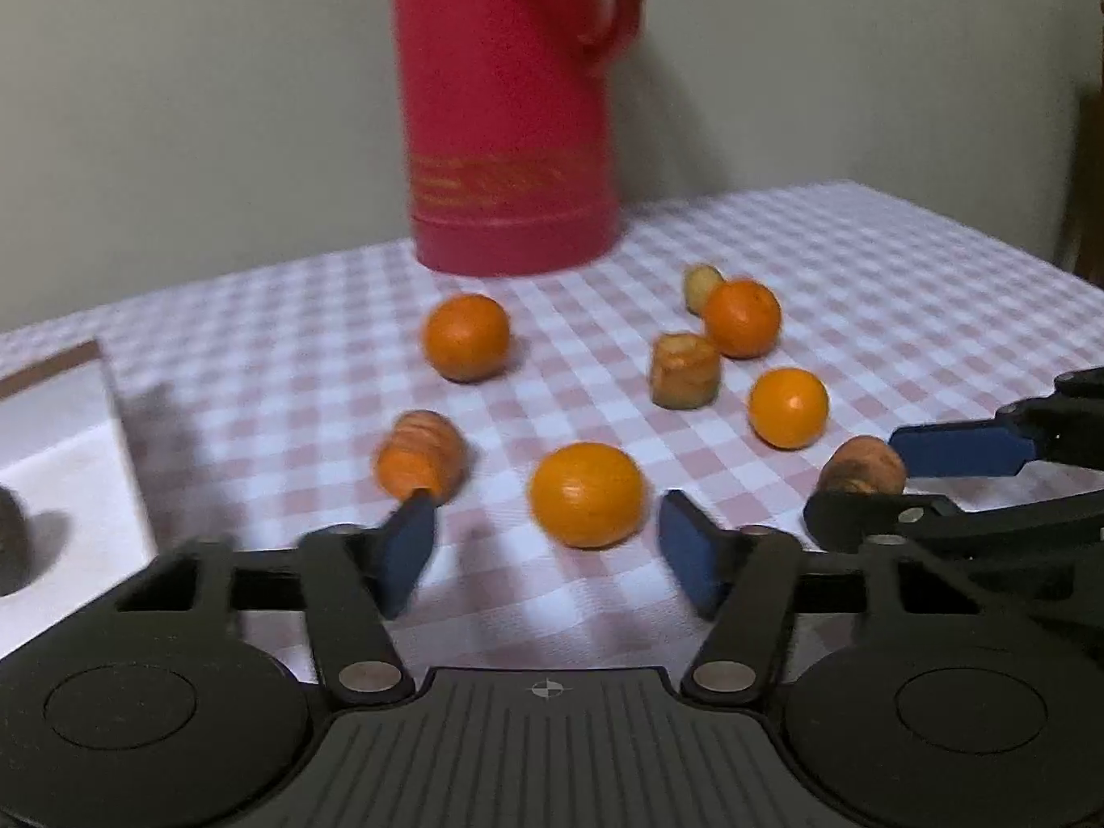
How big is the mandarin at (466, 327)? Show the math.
Real span ~ 3.9 cm
Endpoints: (466, 294), (466, 382)
Span in pixels = 382 - 294 = 88 px
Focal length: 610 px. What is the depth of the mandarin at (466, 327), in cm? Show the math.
Depth = focal length * real span / span in pixels = 610 * 3.9 / 88 = 27.0 cm
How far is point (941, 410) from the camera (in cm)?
23.2
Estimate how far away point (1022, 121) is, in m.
0.671
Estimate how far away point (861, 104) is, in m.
0.575
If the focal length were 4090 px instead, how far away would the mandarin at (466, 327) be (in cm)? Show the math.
Depth = focal length * real span / span in pixels = 4090 * 3.9 / 88 = 181.3 cm
